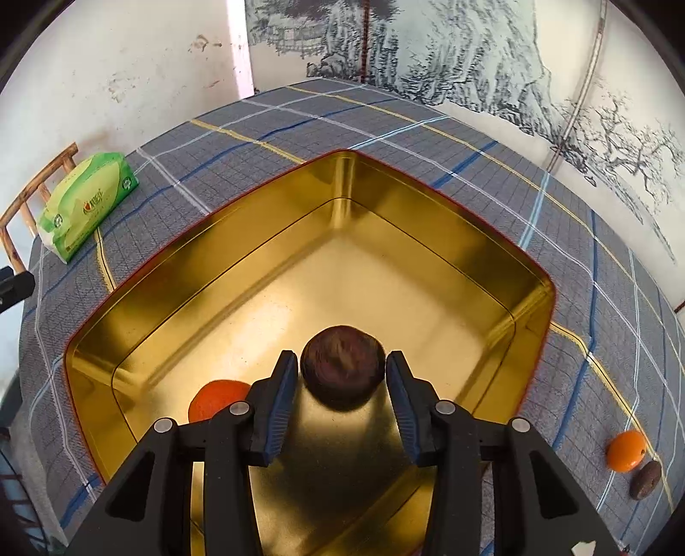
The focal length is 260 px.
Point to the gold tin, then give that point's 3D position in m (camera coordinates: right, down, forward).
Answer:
(428, 239), at (0.063, -0.037, 0.178)

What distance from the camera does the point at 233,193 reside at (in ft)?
0.71

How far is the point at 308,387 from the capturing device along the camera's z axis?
119 mm

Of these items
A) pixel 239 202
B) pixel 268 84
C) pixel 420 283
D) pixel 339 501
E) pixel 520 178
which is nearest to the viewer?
pixel 339 501

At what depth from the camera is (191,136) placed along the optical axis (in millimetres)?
301

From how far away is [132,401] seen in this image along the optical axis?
0.380 feet

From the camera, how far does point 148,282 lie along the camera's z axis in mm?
118

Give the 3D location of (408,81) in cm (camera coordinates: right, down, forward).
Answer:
(15.6, -48.5, 45.1)

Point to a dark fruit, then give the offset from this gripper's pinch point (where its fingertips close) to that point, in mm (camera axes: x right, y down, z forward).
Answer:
(341,367), offset (-1, -5, -23)

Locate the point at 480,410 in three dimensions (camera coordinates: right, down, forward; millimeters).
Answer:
(75, 65, 117)

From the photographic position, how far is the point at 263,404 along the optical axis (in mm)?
76

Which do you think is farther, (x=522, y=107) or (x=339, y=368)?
(x=522, y=107)

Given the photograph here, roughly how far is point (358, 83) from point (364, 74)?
8.5 cm

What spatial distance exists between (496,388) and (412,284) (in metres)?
0.09

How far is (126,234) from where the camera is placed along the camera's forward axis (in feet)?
0.62

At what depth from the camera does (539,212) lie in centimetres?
23.4

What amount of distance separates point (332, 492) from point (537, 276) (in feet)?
0.54

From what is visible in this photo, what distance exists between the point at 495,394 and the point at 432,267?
0.318 feet

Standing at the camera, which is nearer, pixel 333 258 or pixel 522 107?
pixel 333 258

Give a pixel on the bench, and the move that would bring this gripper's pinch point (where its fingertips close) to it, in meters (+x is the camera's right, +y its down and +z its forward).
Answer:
(299, 124), offset (-0.058, -0.264, 0.176)
